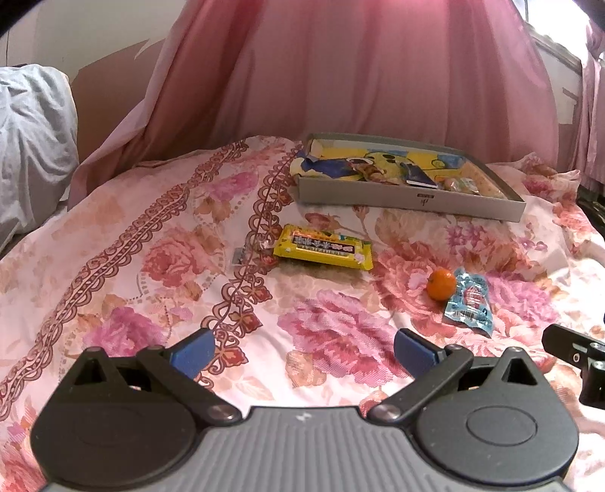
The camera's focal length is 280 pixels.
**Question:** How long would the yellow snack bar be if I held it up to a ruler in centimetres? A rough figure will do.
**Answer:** 11 cm

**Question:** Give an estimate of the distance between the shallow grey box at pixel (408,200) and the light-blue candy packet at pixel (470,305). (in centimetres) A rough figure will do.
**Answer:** 16 cm

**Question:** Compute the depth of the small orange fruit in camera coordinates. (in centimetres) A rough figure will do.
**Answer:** 29 cm

